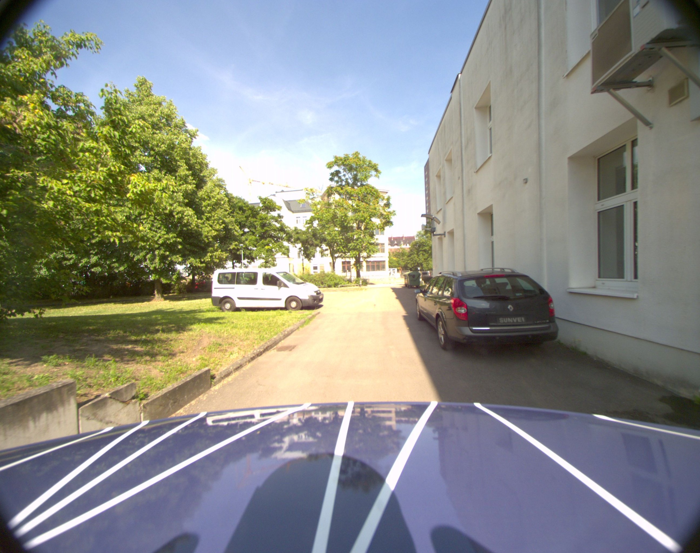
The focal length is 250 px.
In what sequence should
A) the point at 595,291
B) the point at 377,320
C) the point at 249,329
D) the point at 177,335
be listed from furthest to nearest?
the point at 377,320 → the point at 249,329 → the point at 177,335 → the point at 595,291

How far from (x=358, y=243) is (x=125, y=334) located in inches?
816

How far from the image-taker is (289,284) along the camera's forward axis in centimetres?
1032

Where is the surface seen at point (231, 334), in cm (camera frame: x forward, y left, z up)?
(631, 309, -143)

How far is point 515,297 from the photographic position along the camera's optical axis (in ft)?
15.0

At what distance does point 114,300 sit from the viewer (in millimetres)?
20270

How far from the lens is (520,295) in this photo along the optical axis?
456 cm

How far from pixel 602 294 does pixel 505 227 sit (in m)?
2.70

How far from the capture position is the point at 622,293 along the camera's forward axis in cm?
371

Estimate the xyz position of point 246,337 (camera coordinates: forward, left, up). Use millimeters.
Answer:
(6137, 2626, -1448)

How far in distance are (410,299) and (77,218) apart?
42.0 ft

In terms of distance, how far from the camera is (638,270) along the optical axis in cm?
307

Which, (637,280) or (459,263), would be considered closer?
(637,280)

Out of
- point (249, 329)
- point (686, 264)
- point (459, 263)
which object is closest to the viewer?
point (686, 264)

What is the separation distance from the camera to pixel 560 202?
4.32 meters

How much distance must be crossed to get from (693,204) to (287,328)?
24.5 ft

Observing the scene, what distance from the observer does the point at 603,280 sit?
4.17 meters

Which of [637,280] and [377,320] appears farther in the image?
[377,320]

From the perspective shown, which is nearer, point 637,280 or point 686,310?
point 686,310

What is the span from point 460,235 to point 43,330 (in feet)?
40.0

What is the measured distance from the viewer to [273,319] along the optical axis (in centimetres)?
838

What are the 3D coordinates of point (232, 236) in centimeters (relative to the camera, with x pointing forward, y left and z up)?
(2385, 1153, 416)

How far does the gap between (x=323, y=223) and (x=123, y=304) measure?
23.4m
